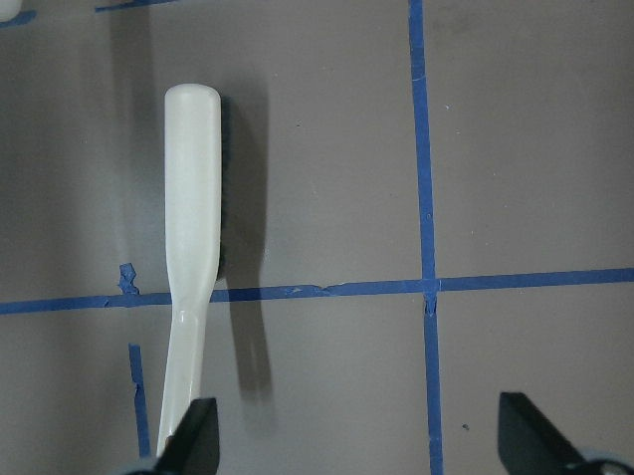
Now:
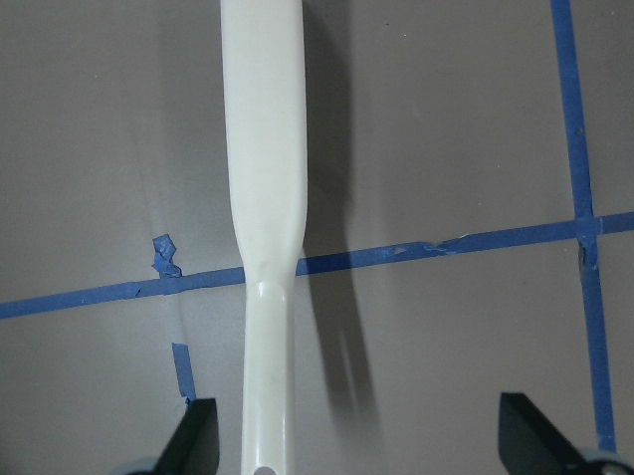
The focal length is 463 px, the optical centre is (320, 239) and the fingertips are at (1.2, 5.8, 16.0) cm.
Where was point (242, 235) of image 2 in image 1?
[171, 276]
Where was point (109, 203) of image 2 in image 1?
[90, 236]
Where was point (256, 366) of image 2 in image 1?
[174, 369]
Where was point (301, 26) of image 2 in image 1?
[218, 125]
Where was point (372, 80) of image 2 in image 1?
[283, 165]
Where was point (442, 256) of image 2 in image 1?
[326, 296]
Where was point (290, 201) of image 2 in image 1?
[206, 257]
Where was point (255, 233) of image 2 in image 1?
[180, 276]
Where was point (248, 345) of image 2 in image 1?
[169, 353]
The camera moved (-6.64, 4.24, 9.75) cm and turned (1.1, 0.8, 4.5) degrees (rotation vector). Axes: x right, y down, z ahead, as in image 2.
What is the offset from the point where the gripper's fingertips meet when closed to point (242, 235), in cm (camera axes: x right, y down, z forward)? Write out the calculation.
Same point in image 1: (171, 276)
Lens distortion: small
With the camera's turn undone = (171, 276) rotated by (-1.1, -0.8, -4.5) degrees = (167, 297)
Disparity in x = 167 − 242 = -75 px
Pixels from centre = 167 − 320 = -153 px
Depth = (focal length × move right − pixels from centre × move ahead) ÷ disparity = (463 × (-6.64) − (-153) × 9.75) ÷ (-75) = (-3074.32 − (-1491.75)) ÷ (-75) = -1582.57 ÷ (-75) = 21.1 cm
Right of the camera = (x − centre x) × depth ÷ focal length = (242 − 320) × 21.1 ÷ 463 = -3.6 cm
Down from the camera = (y − centre y) × depth ÷ focal length = (235 − 239) × 21.1 ÷ 463 = -0.2 cm
From the fingertips = (right, down, depth) − fingertips = (-3.6, -0.2, 21.1) − (1.2, 5.8, 16.0) = (-4.8, -6.0, 5.1) cm
If I closed now, would that point be between the fingertips? no
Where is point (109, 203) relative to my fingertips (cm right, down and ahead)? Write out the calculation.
Same point in image 1: (90, 236)
Lens distortion: small
With the camera's turn undone = (90, 236) rotated by (-1.1, -0.8, -4.5) degrees = (83, 263)
Disparity in y = 263 − 203 = 60 px
Pixels from centre = 263 − 239 = 24 px
Depth = (focal length × move down − pixels from centre × move ahead) ÷ disparity = (463 × 4.24 − 24 × 9.75) ÷ 60 = (1963.12 − 234) ÷ 60 = 1729.12 ÷ 60 = 28.8 cm
Right of the camera = (x − centre x) × depth ÷ focal length = (109 − 320) × 28.8 ÷ 463 = -13.1 cm
Down from the camera = (y − centre y) × depth ÷ focal length = (203 − 239) × 28.8 ÷ 463 = -2.2 cm
From the fingertips = (right, down, depth) − fingertips = (-13.1, -2.2, 28.8) − (1.2, 5.8, 16.0) = (-14.3, -8.0, 12.8) cm
If I closed now, would that point be between the fingertips? no
